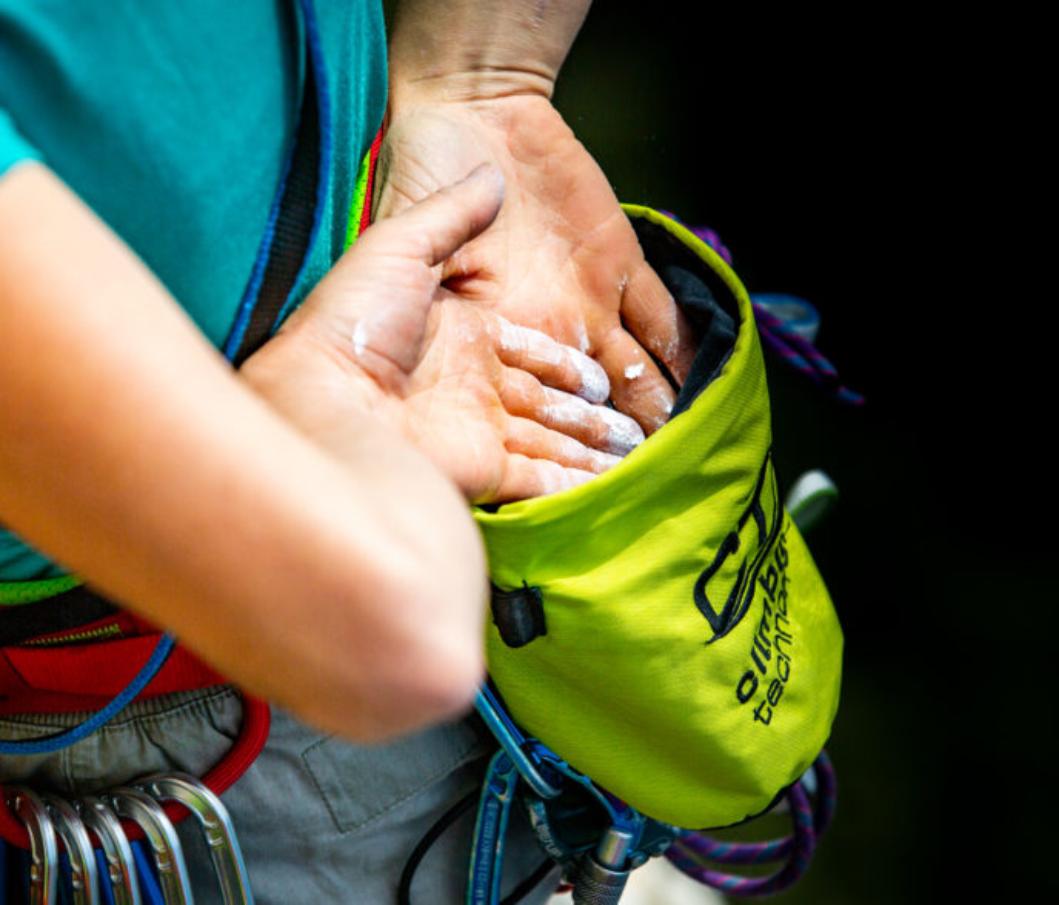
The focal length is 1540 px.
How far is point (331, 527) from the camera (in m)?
0.322
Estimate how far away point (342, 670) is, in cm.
33.0
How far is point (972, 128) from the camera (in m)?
0.650
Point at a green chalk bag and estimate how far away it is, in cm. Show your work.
Pixel: (674, 590)
Endpoints: (661, 821), (688, 234)
Size in the image = sqrt((688 - 661)**2 + (821 - 234)**2) = 588 px
Actual size ~ 18.0 cm
Distance from the camera = focal length * actual size / size in the image = 1540 * 18.0 / 588 = 47.1 cm
